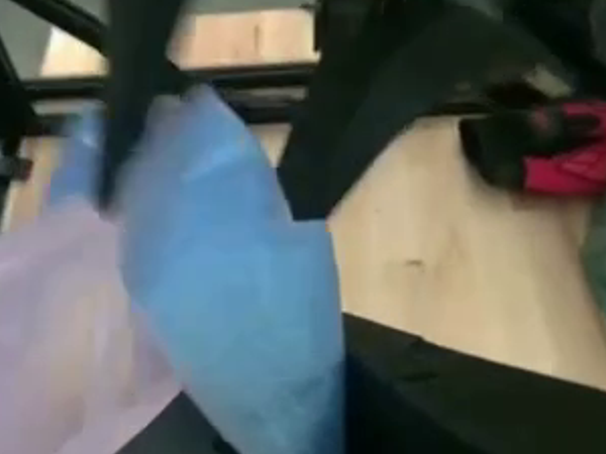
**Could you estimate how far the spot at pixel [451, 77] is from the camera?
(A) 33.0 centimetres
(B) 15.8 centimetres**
B

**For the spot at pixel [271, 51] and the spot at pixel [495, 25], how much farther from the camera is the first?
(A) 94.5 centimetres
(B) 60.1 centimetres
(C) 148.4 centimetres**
B

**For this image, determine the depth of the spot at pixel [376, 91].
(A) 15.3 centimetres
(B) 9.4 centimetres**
A

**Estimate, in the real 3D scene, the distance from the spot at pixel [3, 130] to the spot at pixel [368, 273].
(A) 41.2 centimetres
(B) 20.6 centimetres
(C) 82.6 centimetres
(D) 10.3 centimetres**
A

